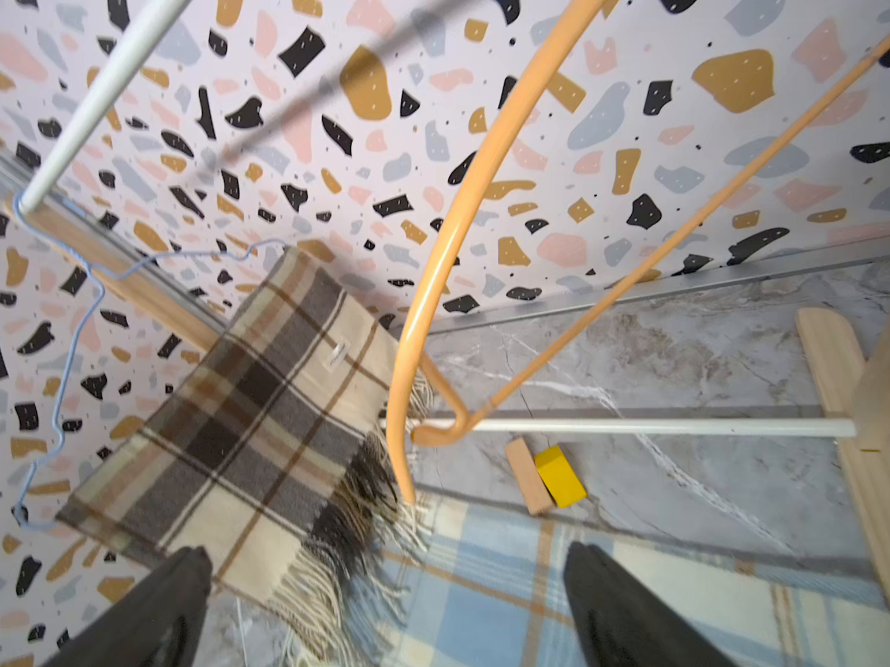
### Is the target, the brown plaid scarf, left or right of where the fingers are?
left

### Going 100 millimetres along the direction the fingers point: short of the yellow block still?
yep

### To center the gripper on the yellow block, go left or right?
right

